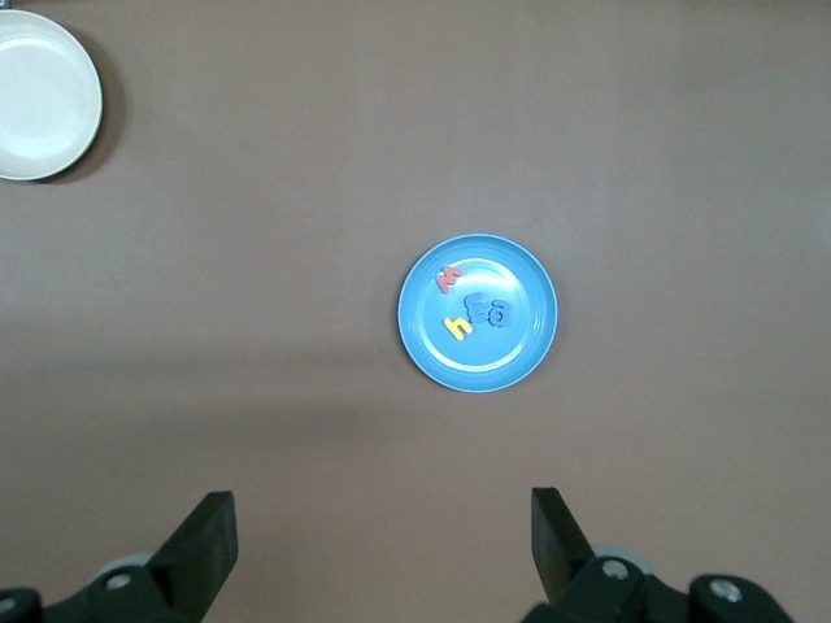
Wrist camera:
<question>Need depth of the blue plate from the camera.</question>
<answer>~64.2 centimeters</answer>
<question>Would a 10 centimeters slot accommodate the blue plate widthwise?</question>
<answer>No</answer>
